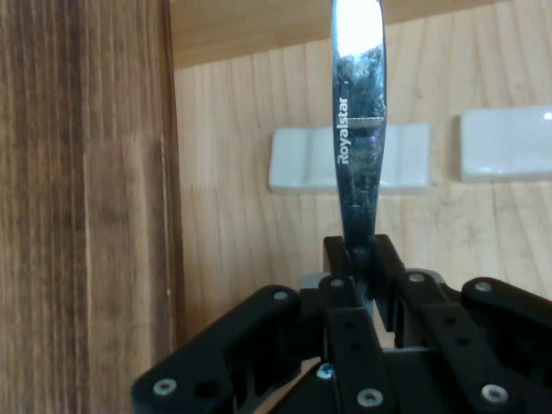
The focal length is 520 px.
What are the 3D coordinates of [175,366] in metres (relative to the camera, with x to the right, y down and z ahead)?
(-0.022, 0.035, 0.113)

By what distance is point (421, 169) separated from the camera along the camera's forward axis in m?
0.319

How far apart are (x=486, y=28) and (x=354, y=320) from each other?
0.284m

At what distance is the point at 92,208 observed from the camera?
0.934 ft

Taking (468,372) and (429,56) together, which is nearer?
(468,372)

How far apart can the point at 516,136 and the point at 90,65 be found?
24.8cm

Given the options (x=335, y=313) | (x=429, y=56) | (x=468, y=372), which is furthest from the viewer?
(x=429, y=56)

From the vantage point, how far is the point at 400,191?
33.1cm

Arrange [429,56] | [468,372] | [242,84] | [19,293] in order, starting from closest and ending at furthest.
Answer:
1. [468,372]
2. [19,293]
3. [429,56]
4. [242,84]

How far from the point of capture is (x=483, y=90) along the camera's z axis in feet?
1.091

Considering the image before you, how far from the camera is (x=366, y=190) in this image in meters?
0.186

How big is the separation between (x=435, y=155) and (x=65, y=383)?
25.3cm

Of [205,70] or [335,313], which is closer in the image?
[335,313]

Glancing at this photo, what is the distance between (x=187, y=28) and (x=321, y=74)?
104mm

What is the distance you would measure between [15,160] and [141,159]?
0.269 feet

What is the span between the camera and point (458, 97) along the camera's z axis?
13.24 inches

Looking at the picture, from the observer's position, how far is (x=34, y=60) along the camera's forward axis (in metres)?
0.309

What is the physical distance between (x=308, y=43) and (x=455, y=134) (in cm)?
12.3

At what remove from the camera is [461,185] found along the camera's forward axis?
0.328 metres

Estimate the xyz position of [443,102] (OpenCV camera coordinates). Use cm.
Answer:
(10.8, -6.7, 33.8)

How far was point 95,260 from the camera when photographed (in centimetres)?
28.0

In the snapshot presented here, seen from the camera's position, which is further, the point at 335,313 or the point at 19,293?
the point at 19,293

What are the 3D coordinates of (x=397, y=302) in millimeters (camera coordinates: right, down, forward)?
(35, 28, 153)
